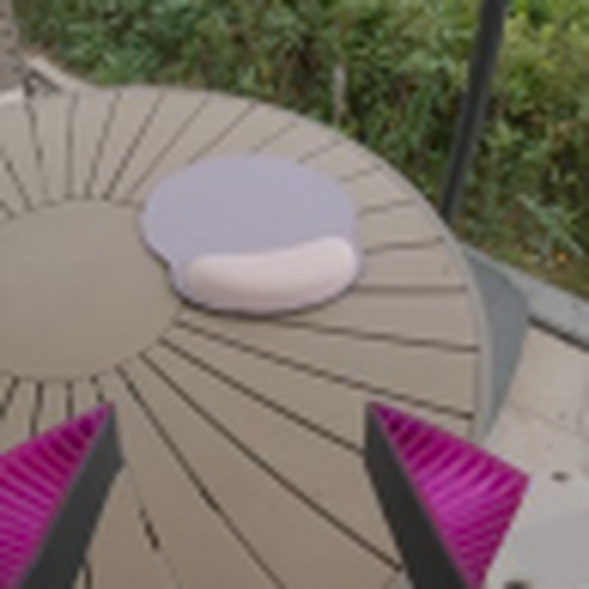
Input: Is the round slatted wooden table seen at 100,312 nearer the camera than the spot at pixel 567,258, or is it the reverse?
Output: Out of the round slatted wooden table seen at 100,312 and the spot at pixel 567,258, closest to the camera is the round slatted wooden table seen at 100,312.
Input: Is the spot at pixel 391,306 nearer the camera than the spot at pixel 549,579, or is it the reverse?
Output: Out of the spot at pixel 391,306 and the spot at pixel 549,579, closest to the camera is the spot at pixel 549,579.
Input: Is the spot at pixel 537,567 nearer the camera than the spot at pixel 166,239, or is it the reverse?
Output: Out of the spot at pixel 537,567 and the spot at pixel 166,239, closest to the camera is the spot at pixel 537,567.
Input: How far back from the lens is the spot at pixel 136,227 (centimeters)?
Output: The range from the camera to the spot at pixel 136,227 is 55.0cm.
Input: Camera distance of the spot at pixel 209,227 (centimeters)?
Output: Relative to the camera, the spot at pixel 209,227 sits at a depth of 55.4cm.
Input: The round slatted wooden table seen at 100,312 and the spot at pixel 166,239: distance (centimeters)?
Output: A string stretched from the round slatted wooden table seen at 100,312 to the spot at pixel 166,239 would measure 11.1cm.
